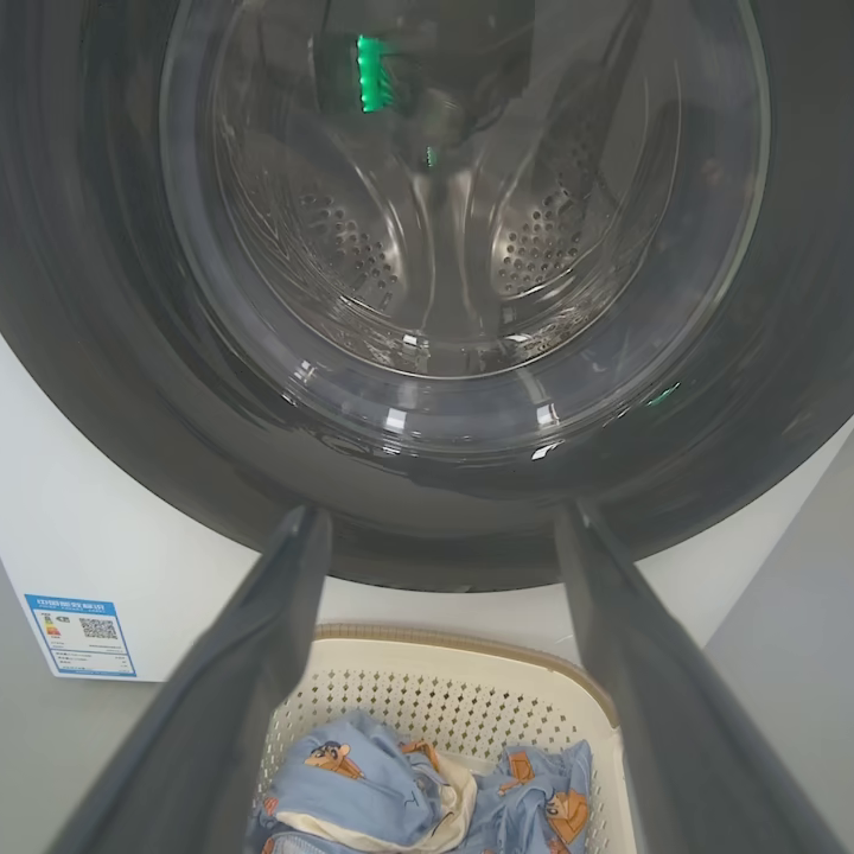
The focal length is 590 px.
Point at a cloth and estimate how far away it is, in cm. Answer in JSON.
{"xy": [350, 804], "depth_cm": 39.7}
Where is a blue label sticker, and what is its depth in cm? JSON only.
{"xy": [76, 620], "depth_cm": 45.0}
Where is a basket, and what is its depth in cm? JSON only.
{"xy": [477, 695], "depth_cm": 49.0}
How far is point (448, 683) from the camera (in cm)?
49.0
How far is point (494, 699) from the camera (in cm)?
48.9
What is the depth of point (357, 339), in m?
0.384
